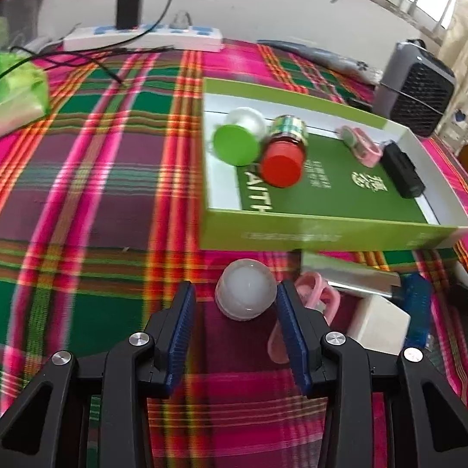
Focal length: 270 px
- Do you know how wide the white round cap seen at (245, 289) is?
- approximately 3 cm
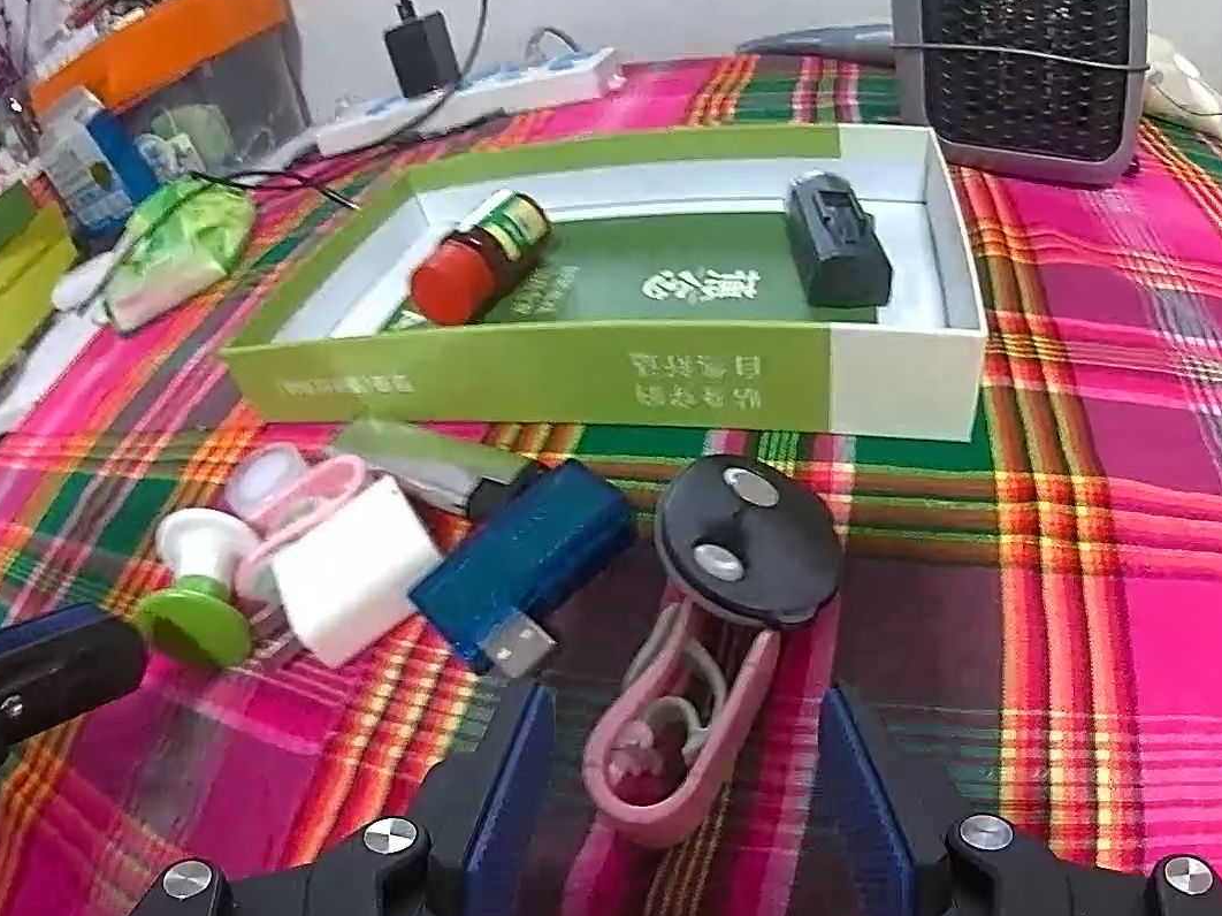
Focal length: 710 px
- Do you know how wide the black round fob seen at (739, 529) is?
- approximately 4 cm
